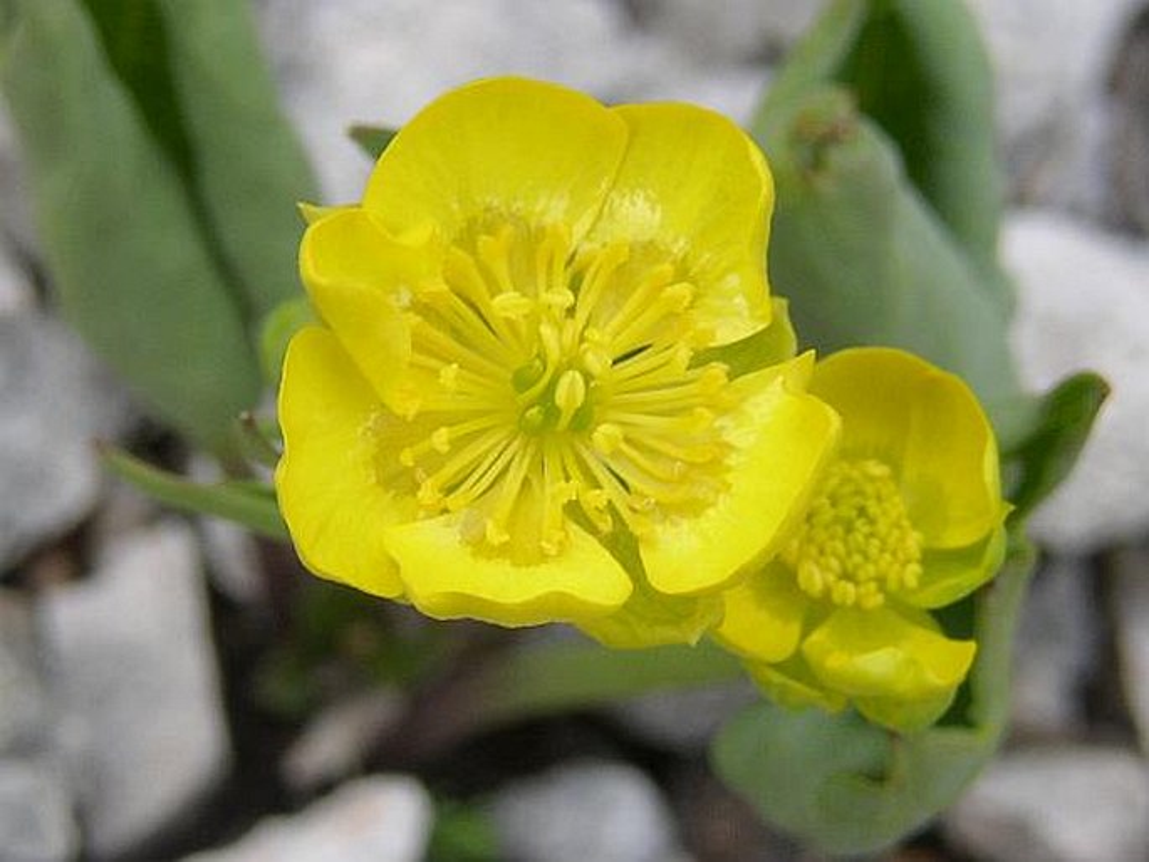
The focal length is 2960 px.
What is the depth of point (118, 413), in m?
0.188
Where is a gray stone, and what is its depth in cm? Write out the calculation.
Location: (138, 686)
Edges: (135, 844), (138, 532)
Size in pixels = √((138 - 135)² + (844 - 532)²) = 312 px
Physical size ≈ 1.9 cm
Distance = focal length · physical size / size in pixels = 2960 · 1.9 / 312 = 18.0 cm
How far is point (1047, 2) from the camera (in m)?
0.203
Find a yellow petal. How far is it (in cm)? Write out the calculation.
Location: (332, 468)
Edges: (306, 327), (356, 586)
Size in pixels = √((356 - 306)² + (586 - 327)²) = 264 px
Physical size ≈ 1.1 cm
Distance = focal length · physical size / size in pixels = 2960 · 1.1 / 264 = 12.3 cm
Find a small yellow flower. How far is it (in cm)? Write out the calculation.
Location: (544, 366)
Edges: (493, 617), (599, 104)
Size in pixels = √((599 - 493)² + (617 - 104)²) = 524 px
Physical size ≈ 2.3 cm
Distance = focal length · physical size / size in pixels = 2960 · 2.3 / 524 = 13.0 cm
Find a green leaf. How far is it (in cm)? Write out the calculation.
Location: (874, 252)
Edges: (777, 114), (992, 413)
Size in pixels = √((992 - 777)² + (413 - 114)²) = 368 px
Physical size ≈ 1.8 cm
Distance = focal length · physical size / size in pixels = 2960 · 1.8 / 368 = 14.5 cm
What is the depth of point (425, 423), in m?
0.131
